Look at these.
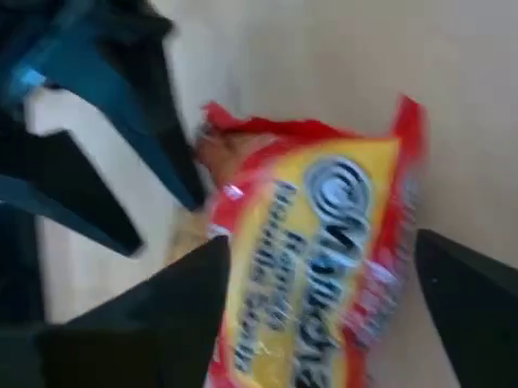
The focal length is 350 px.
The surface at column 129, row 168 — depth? 22.8 centimetres
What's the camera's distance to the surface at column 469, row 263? 7.9 centimetres
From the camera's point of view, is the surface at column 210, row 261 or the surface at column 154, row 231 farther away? the surface at column 154, row 231
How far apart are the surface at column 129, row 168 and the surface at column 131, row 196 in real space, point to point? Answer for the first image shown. 1.8 centimetres
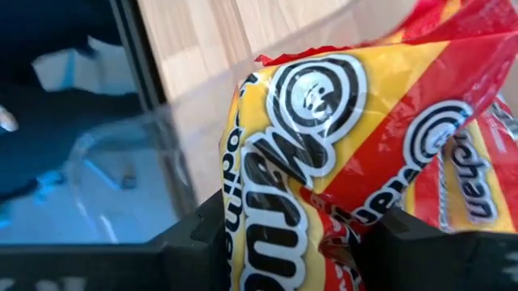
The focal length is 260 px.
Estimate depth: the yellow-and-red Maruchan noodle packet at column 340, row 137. 6.3 centimetres
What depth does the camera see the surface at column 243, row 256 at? 6.5 centimetres
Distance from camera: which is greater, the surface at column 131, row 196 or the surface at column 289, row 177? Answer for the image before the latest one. the surface at column 131, row 196
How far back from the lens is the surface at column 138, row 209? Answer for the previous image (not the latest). 22.1 centimetres
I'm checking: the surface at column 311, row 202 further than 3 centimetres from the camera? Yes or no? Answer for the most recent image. yes
